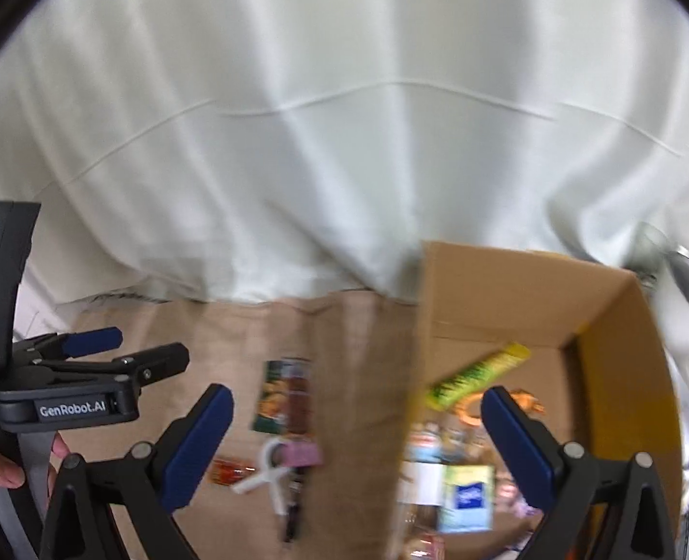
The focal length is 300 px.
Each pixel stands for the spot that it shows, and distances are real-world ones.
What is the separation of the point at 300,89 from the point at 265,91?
1.03 inches

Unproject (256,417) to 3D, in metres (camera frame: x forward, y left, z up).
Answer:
(0.302, 0.101, -0.154)

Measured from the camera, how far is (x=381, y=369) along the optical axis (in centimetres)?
33.0

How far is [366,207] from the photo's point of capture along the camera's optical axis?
290 millimetres

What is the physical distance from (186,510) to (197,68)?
0.448 metres

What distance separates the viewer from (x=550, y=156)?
239 mm

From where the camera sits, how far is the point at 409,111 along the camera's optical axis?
8.68 inches

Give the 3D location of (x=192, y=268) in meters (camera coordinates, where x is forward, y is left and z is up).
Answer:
(0.388, 0.219, 0.019)

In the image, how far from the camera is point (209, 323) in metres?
0.407

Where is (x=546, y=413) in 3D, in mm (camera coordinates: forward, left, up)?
(256, -230, -149)

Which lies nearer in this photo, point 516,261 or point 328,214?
point 516,261

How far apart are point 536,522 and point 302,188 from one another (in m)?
0.410

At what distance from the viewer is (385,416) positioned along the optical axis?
11.47 inches

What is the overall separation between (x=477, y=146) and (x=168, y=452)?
0.281 meters

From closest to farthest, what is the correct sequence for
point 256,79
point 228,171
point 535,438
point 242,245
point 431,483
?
point 535,438 → point 256,79 → point 431,483 → point 228,171 → point 242,245

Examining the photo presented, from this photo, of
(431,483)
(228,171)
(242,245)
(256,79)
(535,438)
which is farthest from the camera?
(242,245)

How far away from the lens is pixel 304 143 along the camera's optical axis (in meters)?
0.221

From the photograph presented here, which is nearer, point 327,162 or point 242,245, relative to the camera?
point 327,162

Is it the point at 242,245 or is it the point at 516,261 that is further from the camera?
the point at 242,245

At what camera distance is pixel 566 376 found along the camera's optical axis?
278mm

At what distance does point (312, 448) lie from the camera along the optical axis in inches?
10.52

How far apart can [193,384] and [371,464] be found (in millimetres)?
248

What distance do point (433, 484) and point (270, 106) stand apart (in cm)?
35.2
